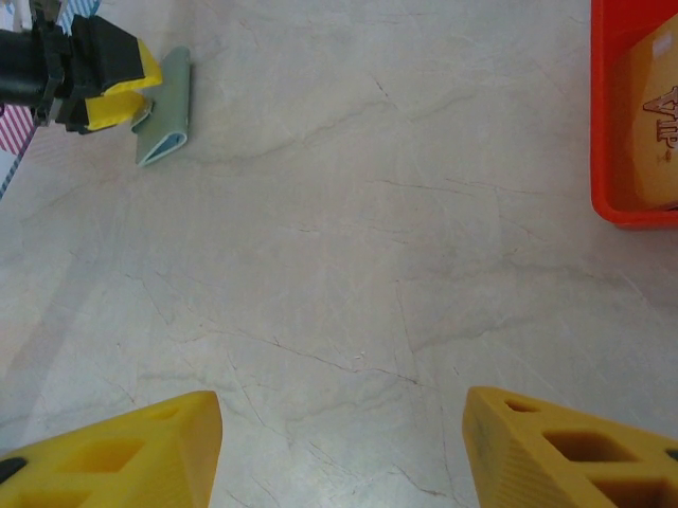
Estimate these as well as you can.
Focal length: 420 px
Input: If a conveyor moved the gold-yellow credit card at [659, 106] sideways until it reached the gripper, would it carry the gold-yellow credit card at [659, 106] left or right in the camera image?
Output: left
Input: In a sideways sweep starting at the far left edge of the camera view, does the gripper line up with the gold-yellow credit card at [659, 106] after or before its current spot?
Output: after
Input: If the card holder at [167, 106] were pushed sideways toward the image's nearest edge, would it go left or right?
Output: left
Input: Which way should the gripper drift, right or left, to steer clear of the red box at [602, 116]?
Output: left
